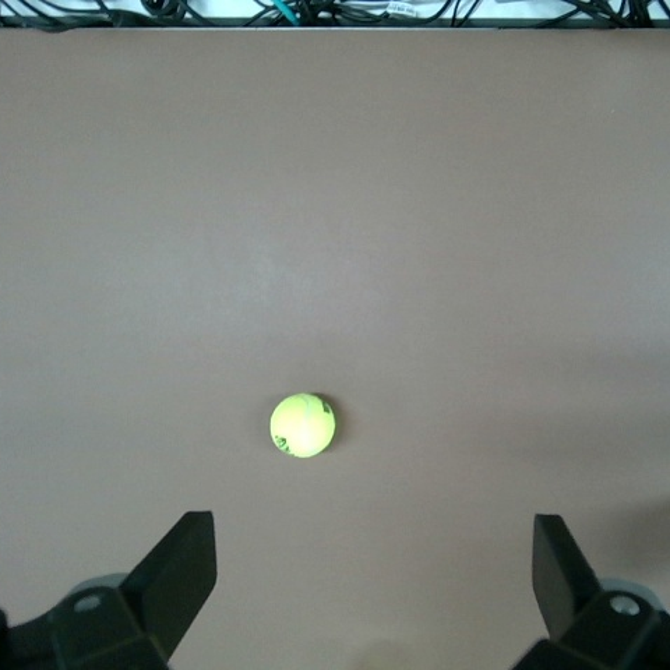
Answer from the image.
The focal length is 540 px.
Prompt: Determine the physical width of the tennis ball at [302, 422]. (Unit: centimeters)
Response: 7

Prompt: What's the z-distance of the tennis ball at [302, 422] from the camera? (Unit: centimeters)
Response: 57

